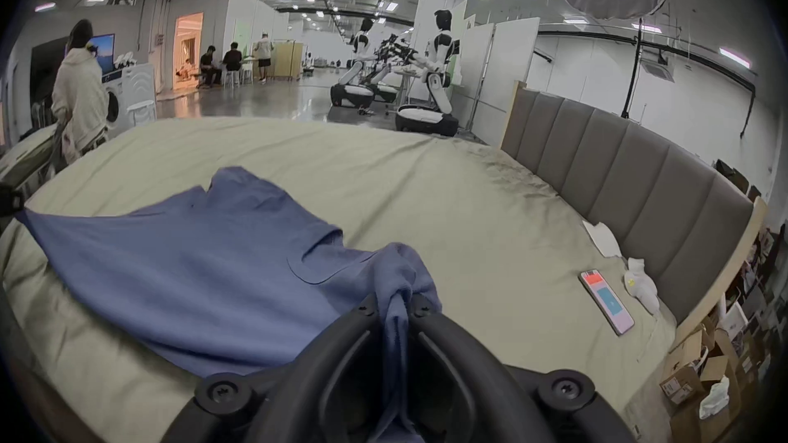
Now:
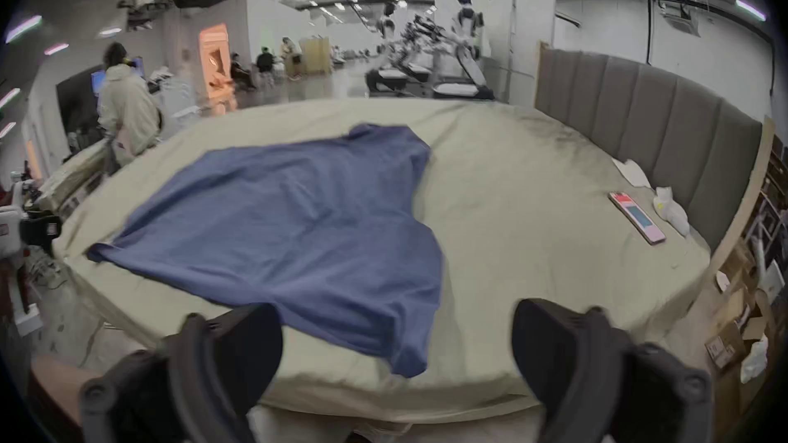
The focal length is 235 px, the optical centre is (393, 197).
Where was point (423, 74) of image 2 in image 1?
[389, 94]
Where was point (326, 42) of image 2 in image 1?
[300, 48]
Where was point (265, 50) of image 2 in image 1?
[235, 48]
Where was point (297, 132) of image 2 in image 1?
[231, 164]
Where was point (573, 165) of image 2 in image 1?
[543, 234]
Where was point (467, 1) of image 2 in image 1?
[446, 27]
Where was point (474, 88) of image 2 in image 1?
[439, 116]
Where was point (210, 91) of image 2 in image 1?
[175, 81]
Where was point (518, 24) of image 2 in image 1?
[493, 56]
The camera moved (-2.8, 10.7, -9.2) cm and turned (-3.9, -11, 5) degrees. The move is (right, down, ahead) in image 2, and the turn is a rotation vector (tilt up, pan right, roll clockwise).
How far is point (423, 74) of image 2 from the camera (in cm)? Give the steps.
Same point in image 1: (389, 94)
Lens distortion: too large to triangulate
Depth ~ 463.7 cm
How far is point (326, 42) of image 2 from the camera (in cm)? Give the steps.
Same point in image 1: (300, 48)
Lens distortion: too large to triangulate
Depth ~ 638.3 cm
